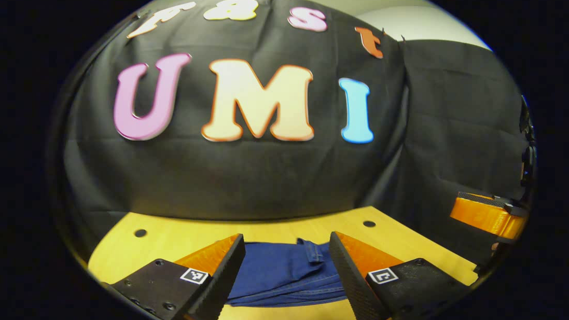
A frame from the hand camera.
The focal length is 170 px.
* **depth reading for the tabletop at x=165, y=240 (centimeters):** 35.4
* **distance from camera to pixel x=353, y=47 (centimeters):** 52.6
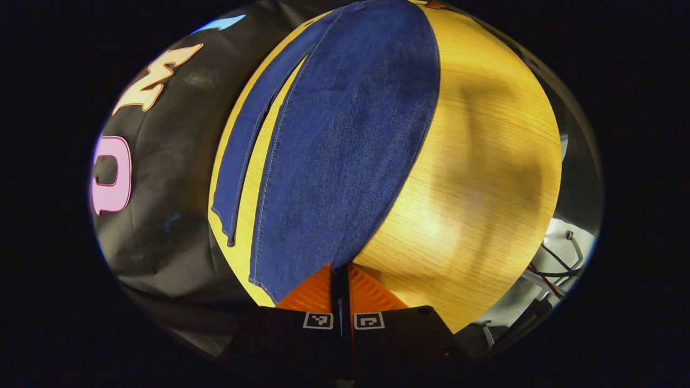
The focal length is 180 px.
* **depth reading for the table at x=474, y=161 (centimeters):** 8.8
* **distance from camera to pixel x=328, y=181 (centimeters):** 15.8
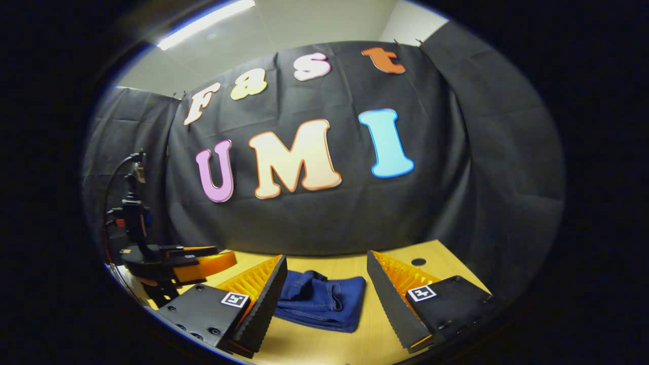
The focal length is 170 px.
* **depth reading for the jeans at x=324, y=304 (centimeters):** 31.0
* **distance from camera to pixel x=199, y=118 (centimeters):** 69.9
